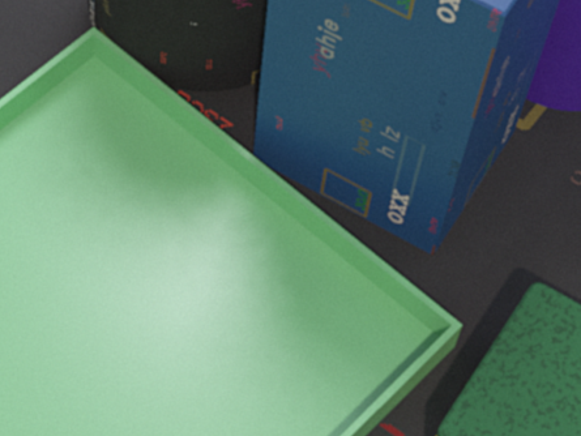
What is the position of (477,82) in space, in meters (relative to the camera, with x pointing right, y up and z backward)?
(0.054, 0.039, -0.467)

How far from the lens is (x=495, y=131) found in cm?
53.5

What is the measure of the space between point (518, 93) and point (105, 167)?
0.143 metres

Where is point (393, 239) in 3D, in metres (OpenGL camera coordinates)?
(0.035, -0.007, -0.553)

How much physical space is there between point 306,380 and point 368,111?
0.291 ft

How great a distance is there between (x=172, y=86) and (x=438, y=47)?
136 millimetres

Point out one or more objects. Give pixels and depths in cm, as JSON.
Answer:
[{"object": "tray", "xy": [86, 334], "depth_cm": 52.2}]

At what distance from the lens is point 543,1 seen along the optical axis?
48.9 cm

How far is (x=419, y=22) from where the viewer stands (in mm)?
461

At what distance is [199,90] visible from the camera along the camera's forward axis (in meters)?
0.572

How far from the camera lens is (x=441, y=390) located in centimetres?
52.4

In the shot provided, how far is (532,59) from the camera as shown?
1.732ft

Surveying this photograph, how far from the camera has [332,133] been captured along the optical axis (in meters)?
0.527

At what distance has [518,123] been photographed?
582mm
